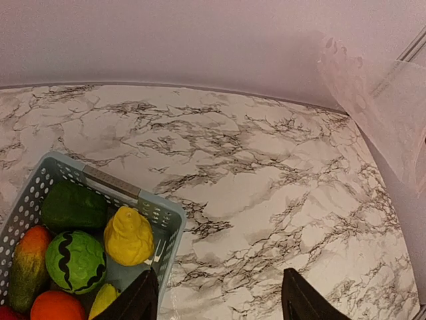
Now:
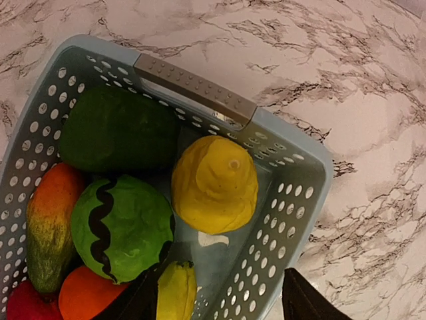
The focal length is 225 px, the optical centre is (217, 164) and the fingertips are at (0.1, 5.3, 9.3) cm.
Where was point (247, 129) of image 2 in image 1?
[139, 202]
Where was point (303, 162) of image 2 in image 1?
[172, 216]
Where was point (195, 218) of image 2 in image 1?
[116, 251]
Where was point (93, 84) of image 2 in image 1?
[58, 180]
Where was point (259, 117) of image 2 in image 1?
[143, 194]
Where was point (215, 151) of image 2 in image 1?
[120, 210]
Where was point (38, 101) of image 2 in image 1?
[30, 185]
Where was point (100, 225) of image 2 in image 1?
[65, 249]
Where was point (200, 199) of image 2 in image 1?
[116, 238]
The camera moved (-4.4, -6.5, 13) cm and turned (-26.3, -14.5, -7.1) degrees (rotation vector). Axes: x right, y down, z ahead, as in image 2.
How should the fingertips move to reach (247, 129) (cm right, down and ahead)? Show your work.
In image 1: (139, 202)
Lens distortion: too large to triangulate
Depth by eye ≈ 14.5 cm
Right of the camera = (x − centre x) × depth / focal length = (247 − 217) × 14.5 / 225 = 1.9 cm
Down from the camera = (y − centre y) × depth / focal length = (129 − 164) × 14.5 / 225 = -2.3 cm
Offset = (right, down, depth) − fingertips = (1.9, -2.3, 14.5) − (0.1, 5.3, 9.3) = (1.8, -7.6, 5.2) cm
If I closed now, would that point be between the fingertips? no
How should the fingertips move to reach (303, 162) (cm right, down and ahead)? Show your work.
In image 1: (172, 216)
Lens distortion: too large to triangulate
Depth by eye ≈ 14.6 cm
Right of the camera ≈ 5.9 cm
Down from the camera ≈ -0.1 cm
Offset = (right, down, depth) − fingertips = (5.9, -0.1, 14.6) − (0.1, 5.3, 9.3) = (5.8, -5.4, 5.3) cm
If I closed now, would that point be between the fingertips? no
